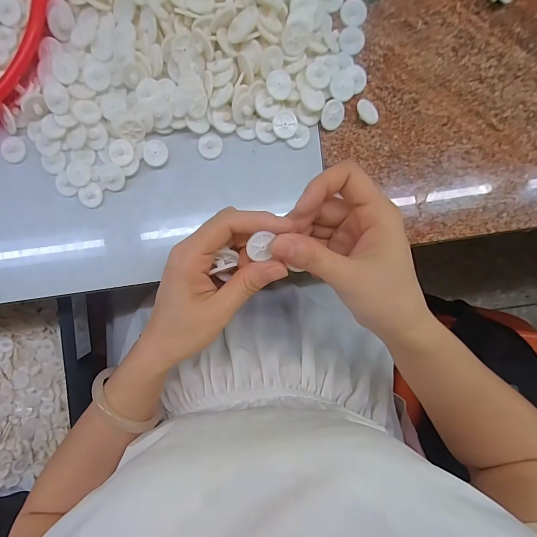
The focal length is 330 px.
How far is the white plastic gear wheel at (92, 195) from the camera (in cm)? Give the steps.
Endpoints: (90, 182), (90, 208)
Real size ≈ 2.3 cm
Size in pixels = 208 − 182 = 26 px
Depth = focal length × real size ÷ size in pixels = 330 × 2.3 ÷ 26 = 29.2 cm
